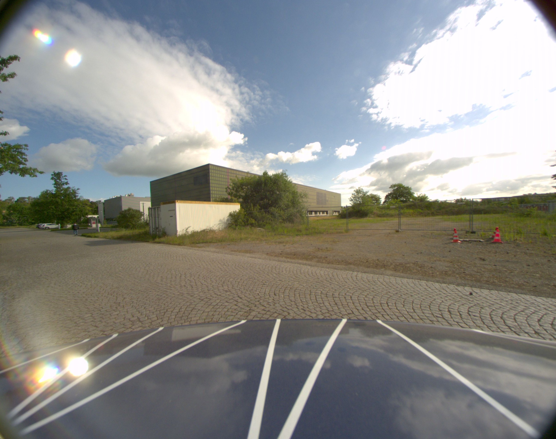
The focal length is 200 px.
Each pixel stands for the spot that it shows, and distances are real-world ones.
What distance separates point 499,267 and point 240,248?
923 cm

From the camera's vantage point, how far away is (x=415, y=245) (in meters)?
9.10

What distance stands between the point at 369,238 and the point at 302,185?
4704cm

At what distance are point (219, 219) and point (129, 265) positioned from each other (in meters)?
9.62

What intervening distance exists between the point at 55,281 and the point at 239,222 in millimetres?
12630

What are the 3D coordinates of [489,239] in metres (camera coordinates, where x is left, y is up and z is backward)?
(-9.65, -0.84, -8.96)

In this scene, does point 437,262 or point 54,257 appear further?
point 54,257

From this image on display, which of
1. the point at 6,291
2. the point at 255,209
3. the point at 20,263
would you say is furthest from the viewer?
the point at 255,209

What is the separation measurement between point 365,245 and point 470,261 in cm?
385

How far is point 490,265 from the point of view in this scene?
5.66m

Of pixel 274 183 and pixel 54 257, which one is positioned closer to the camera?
pixel 54 257

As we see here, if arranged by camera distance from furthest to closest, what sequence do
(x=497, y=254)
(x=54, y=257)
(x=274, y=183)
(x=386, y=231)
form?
(x=274, y=183) > (x=386, y=231) > (x=54, y=257) > (x=497, y=254)

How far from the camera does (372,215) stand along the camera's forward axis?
48445 mm

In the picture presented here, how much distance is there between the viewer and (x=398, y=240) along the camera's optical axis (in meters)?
10.6

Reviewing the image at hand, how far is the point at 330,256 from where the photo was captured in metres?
7.54

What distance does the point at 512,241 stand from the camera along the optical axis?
27.2ft

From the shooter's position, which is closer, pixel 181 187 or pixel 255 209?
pixel 255 209

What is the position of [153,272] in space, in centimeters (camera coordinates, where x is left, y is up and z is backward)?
(395, -159, -616)

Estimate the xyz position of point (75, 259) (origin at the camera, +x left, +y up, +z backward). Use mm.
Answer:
(9321, -1716, -8953)

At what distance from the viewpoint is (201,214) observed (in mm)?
15387

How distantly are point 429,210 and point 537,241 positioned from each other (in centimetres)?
5316

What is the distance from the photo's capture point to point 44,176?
31.8ft

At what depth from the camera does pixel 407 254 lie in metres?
7.43
